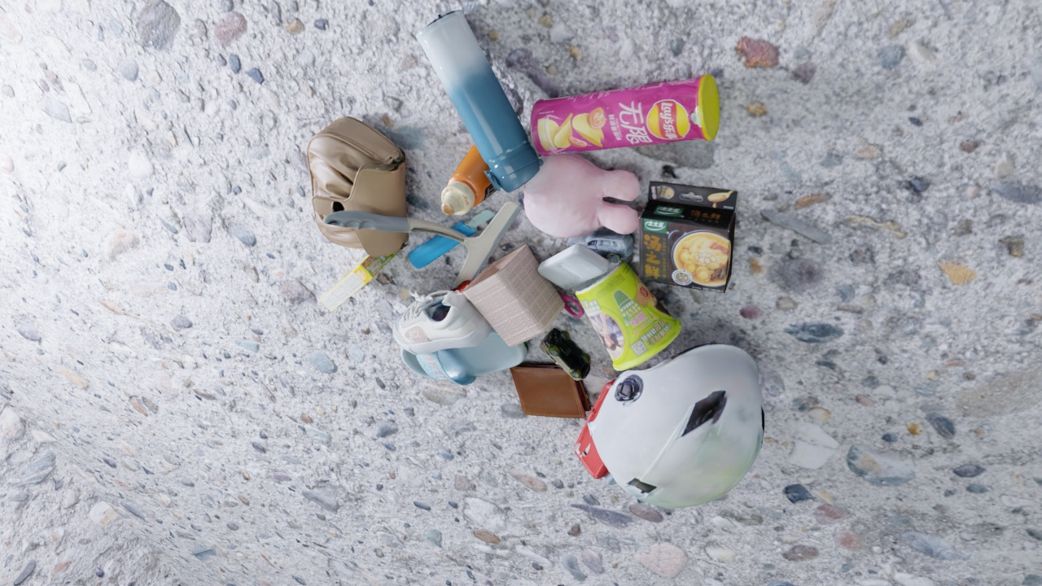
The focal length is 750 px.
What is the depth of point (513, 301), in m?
1.04
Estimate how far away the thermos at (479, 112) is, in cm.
91.3
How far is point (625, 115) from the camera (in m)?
0.83
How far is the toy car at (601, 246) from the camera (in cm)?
100.2
